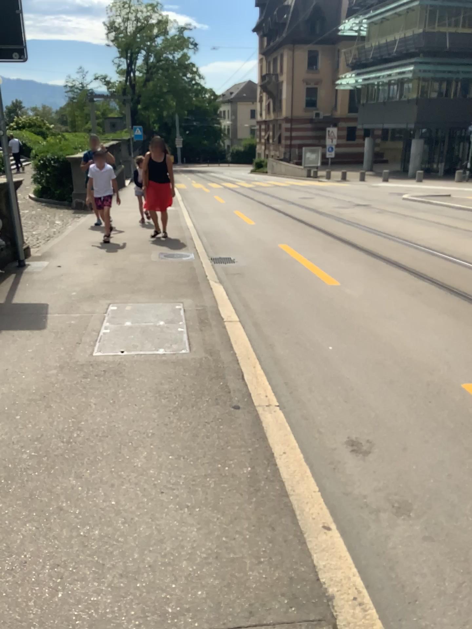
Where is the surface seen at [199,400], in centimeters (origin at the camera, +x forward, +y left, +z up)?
(320, 22, -58)

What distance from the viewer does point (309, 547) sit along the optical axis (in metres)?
2.02

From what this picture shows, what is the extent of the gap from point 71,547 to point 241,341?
2.42 m

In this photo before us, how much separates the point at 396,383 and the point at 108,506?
7.33 feet

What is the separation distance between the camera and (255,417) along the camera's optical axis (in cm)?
303

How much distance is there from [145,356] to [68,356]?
0.57 metres

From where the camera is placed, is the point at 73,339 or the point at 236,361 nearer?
the point at 236,361

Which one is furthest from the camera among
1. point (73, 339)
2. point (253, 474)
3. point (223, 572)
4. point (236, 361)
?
point (73, 339)

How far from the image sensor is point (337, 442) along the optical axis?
2895 millimetres

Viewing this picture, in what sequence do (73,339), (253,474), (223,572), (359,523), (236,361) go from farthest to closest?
1. (73,339)
2. (236,361)
3. (253,474)
4. (359,523)
5. (223,572)

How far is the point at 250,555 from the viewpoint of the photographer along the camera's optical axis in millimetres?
1972

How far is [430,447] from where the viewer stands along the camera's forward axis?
2852 mm

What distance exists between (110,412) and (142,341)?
1234 mm

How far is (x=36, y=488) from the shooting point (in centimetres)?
233

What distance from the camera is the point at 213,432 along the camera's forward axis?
2.84 meters

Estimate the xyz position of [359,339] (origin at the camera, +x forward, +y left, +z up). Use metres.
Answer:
(4.41, -1.06, -0.27)

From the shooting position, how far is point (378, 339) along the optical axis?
4418 millimetres

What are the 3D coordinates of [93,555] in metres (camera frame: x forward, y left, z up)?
(1.95, 0.53, -0.93)

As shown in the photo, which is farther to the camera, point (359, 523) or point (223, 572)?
point (359, 523)

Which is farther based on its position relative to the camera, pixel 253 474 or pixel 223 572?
pixel 253 474

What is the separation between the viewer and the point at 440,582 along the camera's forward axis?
1957 mm

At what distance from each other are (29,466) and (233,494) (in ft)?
3.28

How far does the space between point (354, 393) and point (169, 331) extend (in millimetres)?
1695
